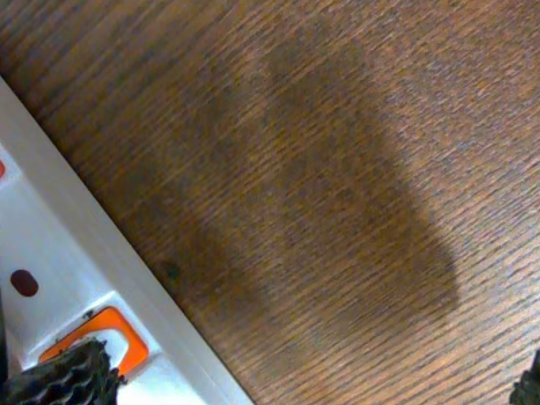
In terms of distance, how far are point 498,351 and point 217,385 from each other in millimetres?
78

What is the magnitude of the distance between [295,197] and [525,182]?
0.060 m

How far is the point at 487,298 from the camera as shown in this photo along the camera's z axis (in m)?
0.112

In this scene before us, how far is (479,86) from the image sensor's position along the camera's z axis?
10.3cm

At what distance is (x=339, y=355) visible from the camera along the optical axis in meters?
0.124

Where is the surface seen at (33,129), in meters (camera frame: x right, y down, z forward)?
(-0.062, -0.019, 0.125)

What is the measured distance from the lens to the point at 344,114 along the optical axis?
0.367 feet

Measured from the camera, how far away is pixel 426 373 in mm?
119

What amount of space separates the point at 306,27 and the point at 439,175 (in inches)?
1.98

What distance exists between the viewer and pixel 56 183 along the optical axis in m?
0.119

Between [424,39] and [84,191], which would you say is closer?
[424,39]

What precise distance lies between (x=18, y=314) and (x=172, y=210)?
0.043 m

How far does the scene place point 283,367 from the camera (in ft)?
0.420

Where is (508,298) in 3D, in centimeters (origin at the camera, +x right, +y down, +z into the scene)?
(6.4, 2.6, 11.1)

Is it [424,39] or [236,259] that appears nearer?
[424,39]

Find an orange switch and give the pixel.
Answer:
[133, 344]

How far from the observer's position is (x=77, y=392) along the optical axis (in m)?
0.087
